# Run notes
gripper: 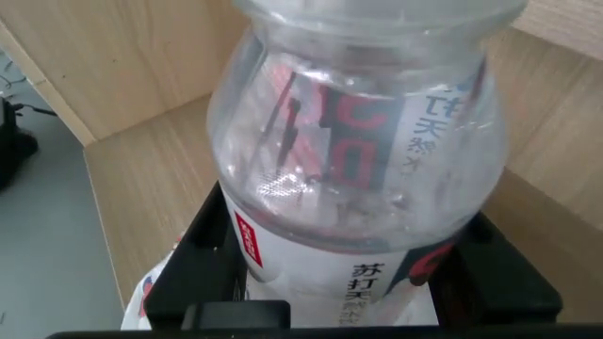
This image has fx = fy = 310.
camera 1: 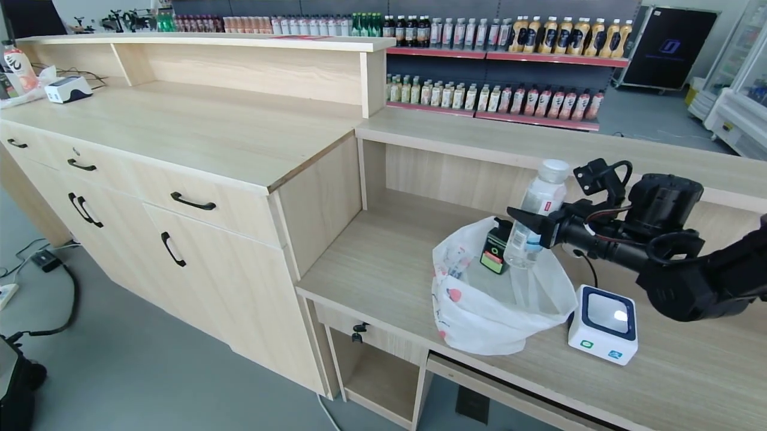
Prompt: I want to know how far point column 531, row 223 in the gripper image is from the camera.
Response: Roughly 366 mm from the viewpoint.

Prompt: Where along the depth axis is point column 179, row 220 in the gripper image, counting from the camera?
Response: Looks like 394 mm.

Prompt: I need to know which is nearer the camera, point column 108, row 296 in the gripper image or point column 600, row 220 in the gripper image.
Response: Point column 600, row 220 in the gripper image is closer.

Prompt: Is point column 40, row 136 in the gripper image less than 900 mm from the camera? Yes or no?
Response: No.

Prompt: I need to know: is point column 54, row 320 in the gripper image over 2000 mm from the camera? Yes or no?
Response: No.

